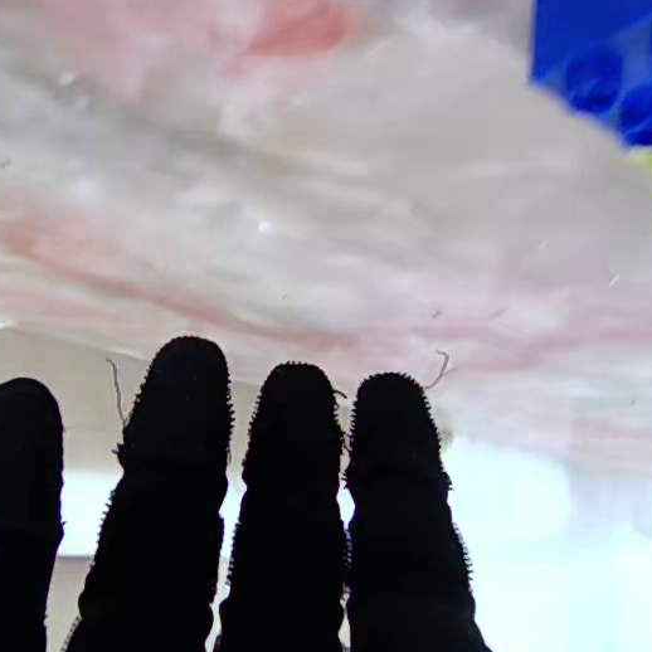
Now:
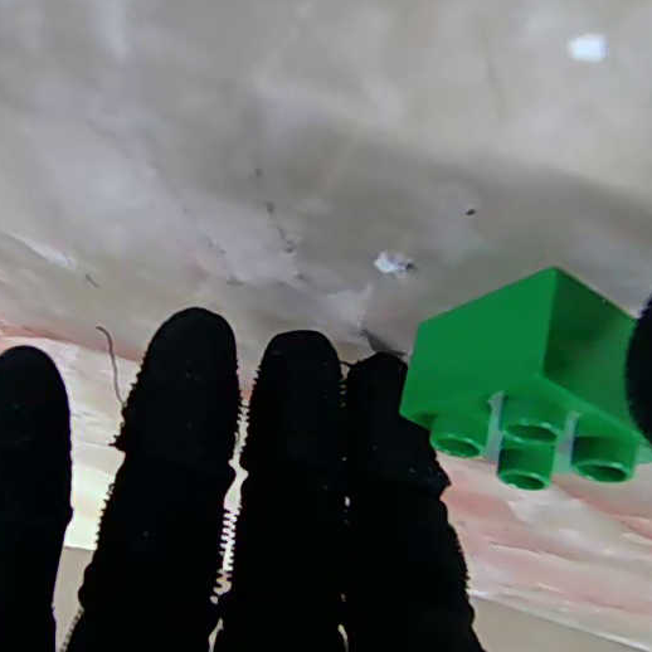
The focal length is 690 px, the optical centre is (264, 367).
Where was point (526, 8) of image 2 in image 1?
out of view
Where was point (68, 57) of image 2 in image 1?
out of view
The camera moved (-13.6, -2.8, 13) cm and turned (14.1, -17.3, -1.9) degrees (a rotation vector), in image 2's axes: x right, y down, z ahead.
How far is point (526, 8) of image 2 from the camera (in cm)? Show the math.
Same point in image 1: out of view, so can't triangulate
Depth by eye ~ 7.2 cm
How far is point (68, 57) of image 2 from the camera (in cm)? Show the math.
Same point in image 1: out of view, so can't triangulate
Depth by eye ~ 9.8 cm
